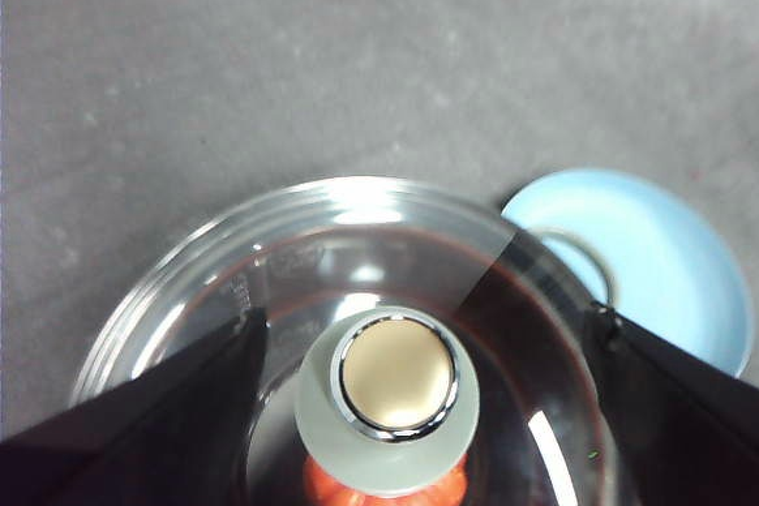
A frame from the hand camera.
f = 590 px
What's the depth to the round knob?
About 206 millimeters

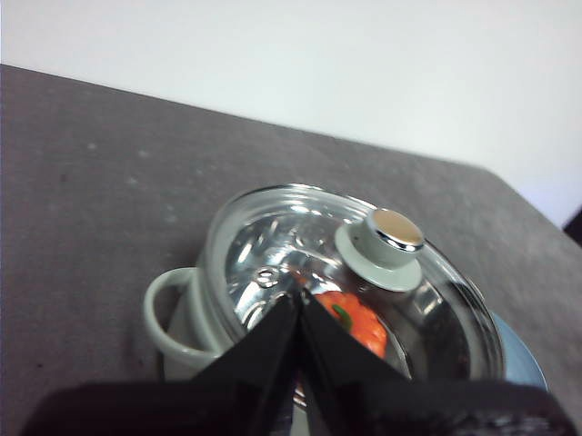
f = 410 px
What's the depth to the orange-red pumpkin at pixel <359, 322>?
About 331 millimeters

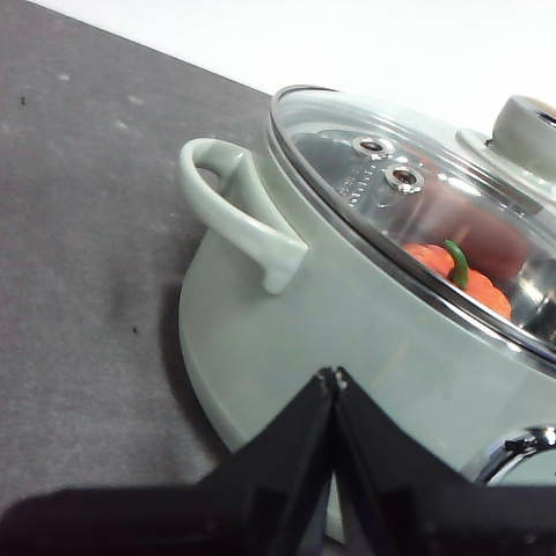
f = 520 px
What's the depth to the steamer at pixel <324, 335>?
About 192 millimeters

